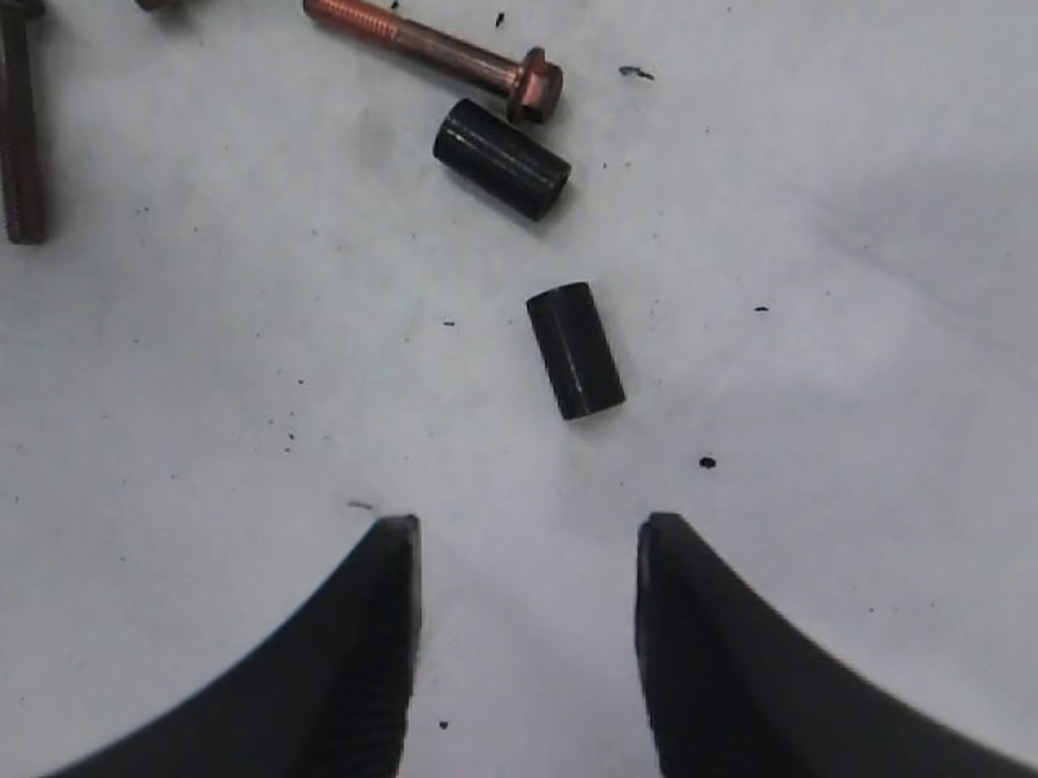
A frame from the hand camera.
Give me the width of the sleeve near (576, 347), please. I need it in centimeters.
1.8 cm
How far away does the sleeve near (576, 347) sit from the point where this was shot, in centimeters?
20.9 cm
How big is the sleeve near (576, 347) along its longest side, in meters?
0.035 m
